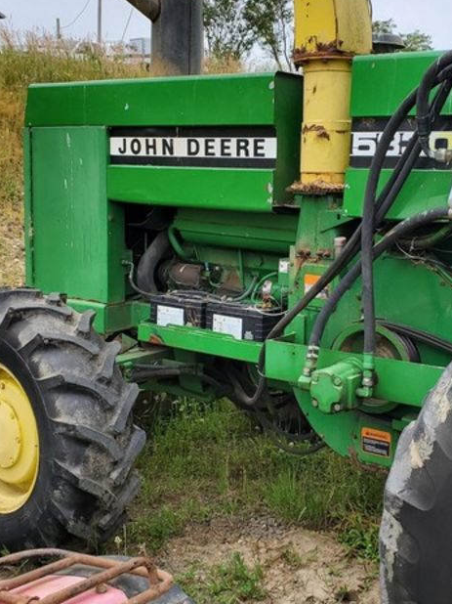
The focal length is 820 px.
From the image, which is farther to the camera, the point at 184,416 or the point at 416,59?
the point at 184,416

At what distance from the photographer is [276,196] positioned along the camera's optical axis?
3.15 metres

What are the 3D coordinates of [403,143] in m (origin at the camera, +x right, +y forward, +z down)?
(0.59, 2.69, -0.53)

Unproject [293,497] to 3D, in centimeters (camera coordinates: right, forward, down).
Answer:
(29, 354, 83)

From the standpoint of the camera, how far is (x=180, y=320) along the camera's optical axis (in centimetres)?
357

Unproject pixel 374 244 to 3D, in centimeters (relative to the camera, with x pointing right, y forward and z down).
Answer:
(49, 268, -19)

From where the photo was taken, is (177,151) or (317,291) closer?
(317,291)

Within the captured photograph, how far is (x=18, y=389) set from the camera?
3205mm

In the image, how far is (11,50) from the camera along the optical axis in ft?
40.6

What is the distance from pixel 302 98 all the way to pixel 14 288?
1.38 m

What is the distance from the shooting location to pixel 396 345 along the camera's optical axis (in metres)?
2.77

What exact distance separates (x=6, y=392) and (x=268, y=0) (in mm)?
18931

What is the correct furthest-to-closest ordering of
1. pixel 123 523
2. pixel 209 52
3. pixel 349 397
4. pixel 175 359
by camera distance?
pixel 209 52 > pixel 175 359 > pixel 123 523 > pixel 349 397

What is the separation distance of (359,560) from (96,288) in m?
1.72

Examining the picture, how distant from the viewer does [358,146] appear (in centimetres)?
281

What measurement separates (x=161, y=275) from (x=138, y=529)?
46.4 inches

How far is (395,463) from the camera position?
74.1 inches

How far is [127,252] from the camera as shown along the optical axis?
394cm

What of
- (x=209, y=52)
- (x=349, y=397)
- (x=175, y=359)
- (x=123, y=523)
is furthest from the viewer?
(x=209, y=52)

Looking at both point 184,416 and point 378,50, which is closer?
point 378,50

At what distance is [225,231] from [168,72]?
33.5 inches

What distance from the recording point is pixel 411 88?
2639 mm

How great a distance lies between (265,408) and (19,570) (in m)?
1.25
